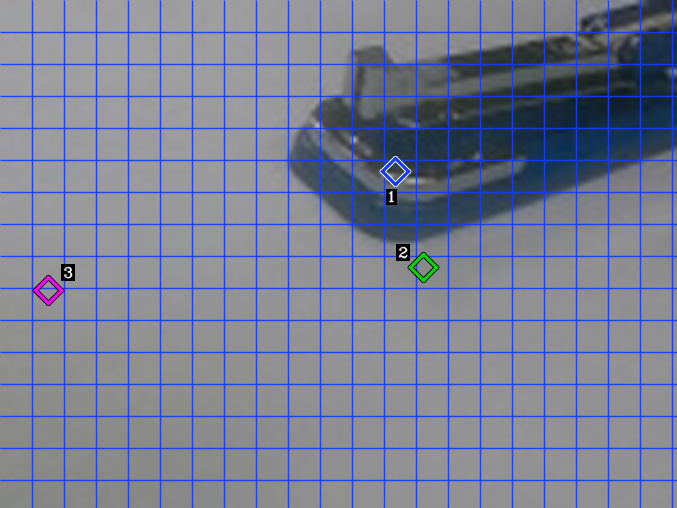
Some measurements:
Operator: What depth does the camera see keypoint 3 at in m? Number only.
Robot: 0.246
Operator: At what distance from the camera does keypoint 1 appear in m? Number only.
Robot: 0.277
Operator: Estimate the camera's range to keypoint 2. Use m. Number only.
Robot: 0.269
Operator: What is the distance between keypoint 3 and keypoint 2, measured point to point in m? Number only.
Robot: 0.098
